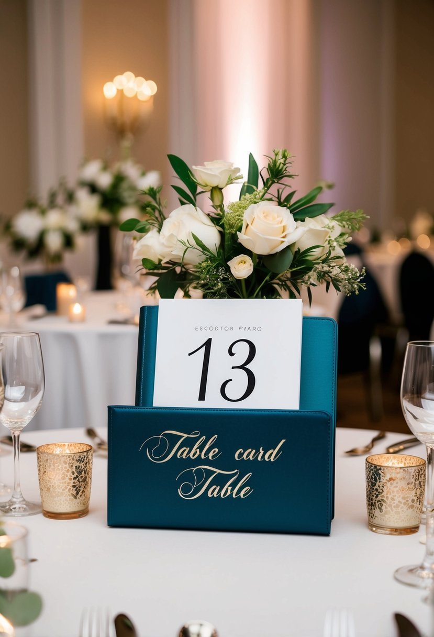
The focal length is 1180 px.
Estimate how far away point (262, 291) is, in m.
1.179
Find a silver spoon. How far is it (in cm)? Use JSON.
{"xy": [367, 447], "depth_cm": 131.3}
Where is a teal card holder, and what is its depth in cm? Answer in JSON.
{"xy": [220, 469], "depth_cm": 106.9}
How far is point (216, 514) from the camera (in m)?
1.069
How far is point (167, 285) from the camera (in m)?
1.194
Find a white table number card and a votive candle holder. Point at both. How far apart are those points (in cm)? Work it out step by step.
White table number card: pixel (228, 353), depth: about 112.1 cm
Votive candle holder: pixel (65, 479), depth: about 108.8 cm
Difference across the image: about 19.0 cm
Depth difference = 112.1 - 108.8 = 3.3 cm
Distance = sqrt(difference across the image^2 + depth difference^2) = sqrt(19.0^2 + 3.3^2) = 19.3 cm
